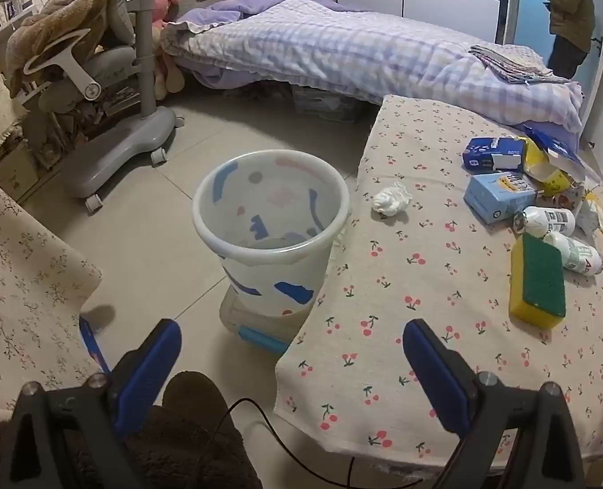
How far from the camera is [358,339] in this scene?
0.653 feet

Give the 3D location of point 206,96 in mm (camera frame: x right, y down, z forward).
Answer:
(-527, -839, 1315)

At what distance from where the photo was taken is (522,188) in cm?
24.4

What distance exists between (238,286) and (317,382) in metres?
0.206

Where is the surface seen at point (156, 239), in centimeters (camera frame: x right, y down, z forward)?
(-39.7, -1.4, 67.9)

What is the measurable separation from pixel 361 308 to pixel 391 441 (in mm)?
110

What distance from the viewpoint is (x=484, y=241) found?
24.3 centimetres

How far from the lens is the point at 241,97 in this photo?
1228 mm

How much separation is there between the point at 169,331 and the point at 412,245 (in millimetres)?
223

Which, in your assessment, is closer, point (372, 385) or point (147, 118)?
point (372, 385)

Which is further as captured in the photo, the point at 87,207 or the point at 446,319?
the point at 87,207

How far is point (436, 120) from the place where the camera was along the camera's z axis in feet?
1.351

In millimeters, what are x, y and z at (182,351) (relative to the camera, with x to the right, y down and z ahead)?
(-241, 220, 494)

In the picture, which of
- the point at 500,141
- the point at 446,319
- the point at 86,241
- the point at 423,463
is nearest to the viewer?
the point at 423,463

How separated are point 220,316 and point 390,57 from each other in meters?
0.700

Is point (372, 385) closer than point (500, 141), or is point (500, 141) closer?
point (372, 385)

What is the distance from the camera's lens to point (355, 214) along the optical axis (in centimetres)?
29.0

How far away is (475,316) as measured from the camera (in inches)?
7.58

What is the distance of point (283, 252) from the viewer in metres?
0.261

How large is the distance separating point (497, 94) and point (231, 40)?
0.948m

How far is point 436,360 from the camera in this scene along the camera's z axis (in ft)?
0.257

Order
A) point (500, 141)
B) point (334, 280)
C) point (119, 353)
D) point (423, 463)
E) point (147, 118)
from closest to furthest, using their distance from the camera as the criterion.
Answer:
point (423, 463)
point (334, 280)
point (500, 141)
point (119, 353)
point (147, 118)

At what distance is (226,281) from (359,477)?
0.499 m
